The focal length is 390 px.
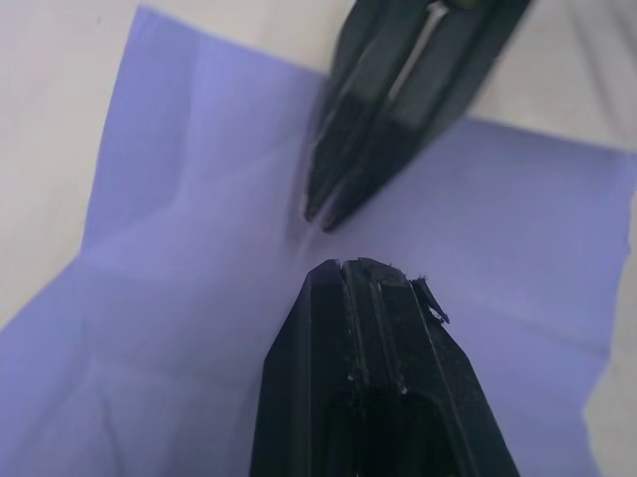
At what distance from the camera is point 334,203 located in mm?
96

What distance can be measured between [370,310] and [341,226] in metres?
0.043

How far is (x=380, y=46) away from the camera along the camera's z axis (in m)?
0.085

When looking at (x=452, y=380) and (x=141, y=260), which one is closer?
(x=452, y=380)

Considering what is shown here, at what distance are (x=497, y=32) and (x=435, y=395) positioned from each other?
0.072 meters

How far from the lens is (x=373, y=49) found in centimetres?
8.6

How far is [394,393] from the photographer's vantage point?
0.055m

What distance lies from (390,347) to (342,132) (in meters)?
0.051

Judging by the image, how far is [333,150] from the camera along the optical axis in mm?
92

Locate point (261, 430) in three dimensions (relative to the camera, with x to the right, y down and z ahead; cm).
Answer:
(-0.8, 2.8, 5.7)

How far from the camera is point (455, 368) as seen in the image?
0.060 metres

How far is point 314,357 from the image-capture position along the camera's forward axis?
0.191ft

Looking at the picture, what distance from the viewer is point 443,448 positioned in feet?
0.168

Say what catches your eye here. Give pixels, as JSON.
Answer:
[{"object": "creased sheet", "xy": [178, 229]}]

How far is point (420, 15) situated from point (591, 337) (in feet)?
0.288

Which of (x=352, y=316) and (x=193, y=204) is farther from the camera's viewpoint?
(x=193, y=204)

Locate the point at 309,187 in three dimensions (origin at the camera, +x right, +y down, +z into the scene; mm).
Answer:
(-2, -13, 97)
